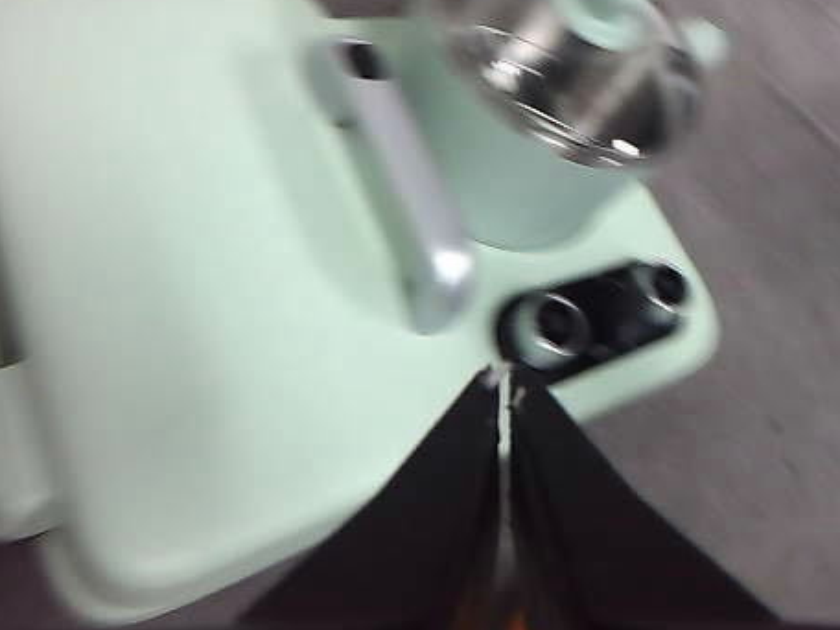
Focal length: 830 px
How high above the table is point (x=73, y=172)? 3.5 in
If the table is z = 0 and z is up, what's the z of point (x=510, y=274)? 2.2 in
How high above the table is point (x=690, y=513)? 0.0 in
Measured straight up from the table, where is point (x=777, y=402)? 0.0 in
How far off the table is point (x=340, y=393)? 3.5 in
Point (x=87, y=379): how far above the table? 3.5 in
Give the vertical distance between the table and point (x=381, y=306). 3.5 in
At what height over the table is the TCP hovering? 11.0 in
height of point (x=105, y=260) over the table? 3.5 in
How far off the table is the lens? 15.0 in
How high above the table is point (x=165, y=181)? 3.5 in
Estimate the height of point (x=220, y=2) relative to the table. 3.5 in
